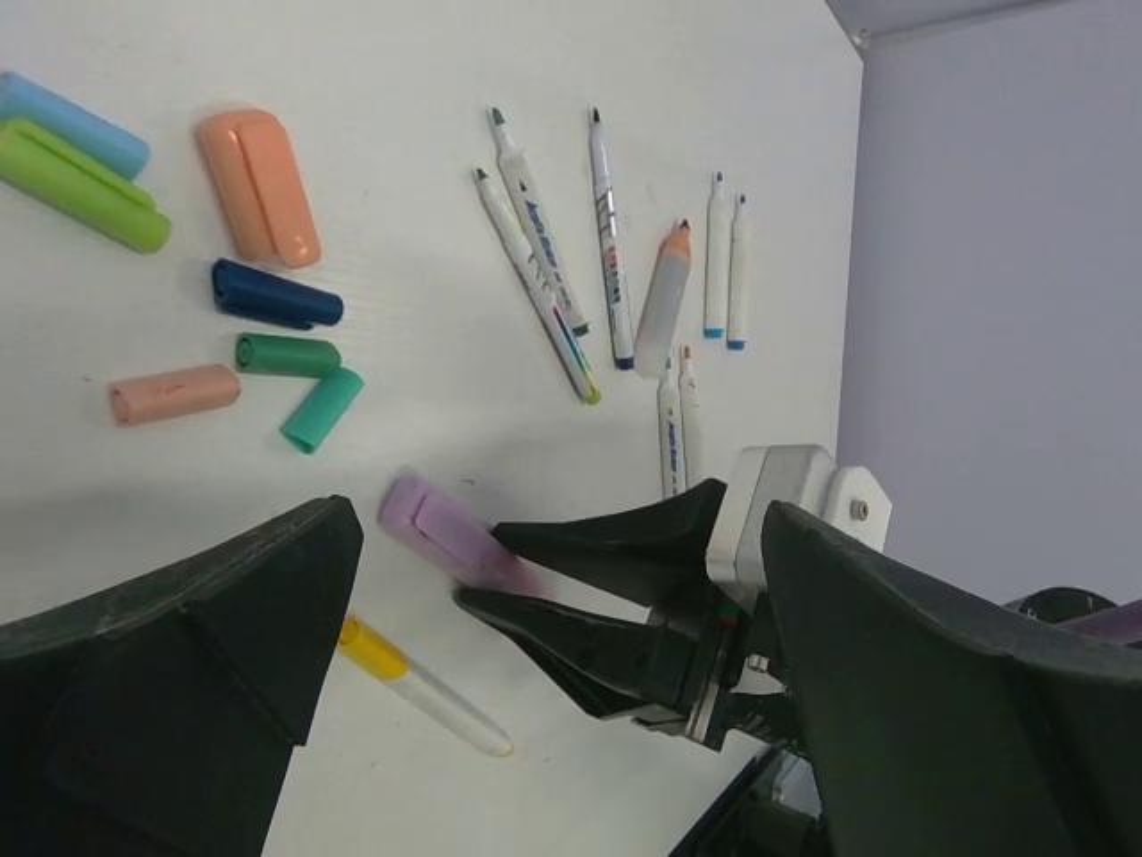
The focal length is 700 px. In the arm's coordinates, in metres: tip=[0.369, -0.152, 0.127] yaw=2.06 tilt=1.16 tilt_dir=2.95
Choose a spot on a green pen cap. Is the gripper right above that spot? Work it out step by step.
Green pen cap: pixel (41, 165)
Going straight down, the gripper lands at: (248, 462)
Offset right in the image ≈ -0.054 m
Offset up in the image ≈ 0.077 m
Image right, in the arm's axes = (cos(yaw), sin(yaw)) = (cos(2.06), sin(2.06)) = (-0.470, 0.883)
Image up, in the arm's axes = (-sin(yaw), cos(yaw)) = (-0.883, -0.470)
Move = offset right × image right + offset up × image up = -0.054 × (-0.470, 0.883) + 0.077 × (-0.883, -0.470) = (-0.043, -0.084) m
Goal = tip + move = (0.369, -0.152) + (-0.043, -0.084) = (0.326, -0.236) m
Length of the move = √((-0.043)² + (-0.084)²) = 0.094 m
Lined up (within 0.02 m)? 0.094 ≥ 0.02, so no
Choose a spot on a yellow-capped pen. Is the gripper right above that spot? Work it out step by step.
Yellow-capped pen: pixel (359, 641)
Going straight down, the gripper lands at: (248, 462)
Offset right in the image ≈ 0.036 m
Offset up in the image ≈ -0.069 m
Image right, in the arm's axes = (cos(yaw), sin(yaw)) = (cos(2.06), sin(2.06)) = (-0.470, 0.883)
Image up, in the arm's axes = (-sin(yaw), cos(yaw)) = (-0.883, -0.470)
Move = offset right × image right + offset up × image up = 0.036 × (-0.470, 0.883) + (-0.069) × (-0.883, -0.470) = (0.044, 0.064) m
Goal = tip + move = (0.369, -0.152) + (0.044, 0.064) = (0.413, -0.088) m
Length of the move = √(0.044² + 0.064²) = 0.078 m
Lined up (within 0.02 m)? 0.078 ≥ 0.02, so no
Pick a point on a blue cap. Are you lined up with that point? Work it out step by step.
Blue cap: pixel (247, 293)
Going straight down, the gripper lands at: (248, 462)
Offset right in the image ≈ -0.004 m
Offset up in the image ≈ 0.052 m
Image right, in the arm's axes = (cos(yaw), sin(yaw)) = (cos(2.06), sin(2.06)) = (-0.470, 0.883)
Image up, in the arm's axes = (-sin(yaw), cos(yaw)) = (-0.883, -0.470)
Move = offset right × image right + offset up × image up = -0.004 × (-0.470, 0.883) + 0.052 × (-0.883, -0.470) = (-0.044, -0.028) m
Goal = tip + move = (0.369, -0.152) + (-0.044, -0.028) = (0.325, -0.180) m
Length of the move = √((-0.044)² + (-0.028)²) = 0.052 m
Lined up (within 0.02 m)? 0.052 ≥ 0.02, so no
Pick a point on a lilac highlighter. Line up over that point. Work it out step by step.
Lilac highlighter: pixel (418, 516)
Going straight down, the gripper lands at: (248, 462)
Offset right in the image ≈ 0.060 m
Offset up in the image ≈ -0.026 m
Image right, in the arm's axes = (cos(yaw), sin(yaw)) = (cos(2.06), sin(2.06)) = (-0.470, 0.883)
Image up, in the arm's axes = (-sin(yaw), cos(yaw)) = (-0.883, -0.470)
Move = offset right × image right + offset up × image up = 0.060 × (-0.470, 0.883) + (-0.026) × (-0.883, -0.470) = (-0.005, 0.065) m
Goal = tip + move = (0.369, -0.152) + (-0.005, 0.065) = (0.364, -0.087) m
Length of the move = √((-0.005)² + 0.065²) = 0.065 m
Lined up already (within 0.02 m)? 0.065 ≥ 0.02, so no
